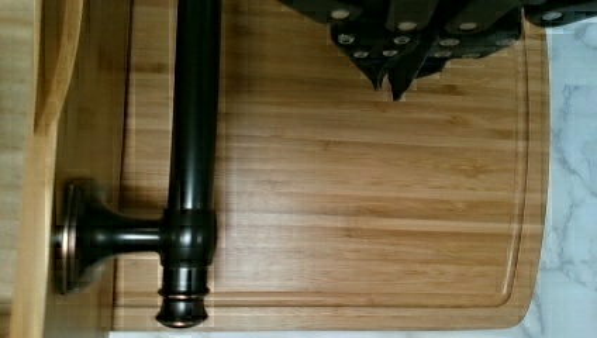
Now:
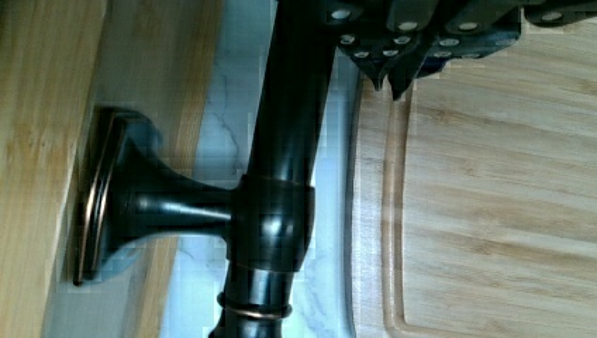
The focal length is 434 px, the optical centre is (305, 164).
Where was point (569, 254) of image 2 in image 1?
hidden
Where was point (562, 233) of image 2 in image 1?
hidden
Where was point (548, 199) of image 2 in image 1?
hidden
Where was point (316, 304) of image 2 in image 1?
out of view
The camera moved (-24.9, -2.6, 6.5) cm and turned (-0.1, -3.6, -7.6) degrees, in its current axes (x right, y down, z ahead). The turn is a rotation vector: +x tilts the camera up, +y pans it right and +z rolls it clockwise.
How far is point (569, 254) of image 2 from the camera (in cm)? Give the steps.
Same point in image 1: hidden, so can't triangulate
Estimated depth: about 21.8 cm
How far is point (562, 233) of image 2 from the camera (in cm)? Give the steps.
Same point in image 1: hidden, so can't triangulate
Estimated depth: about 21.8 cm
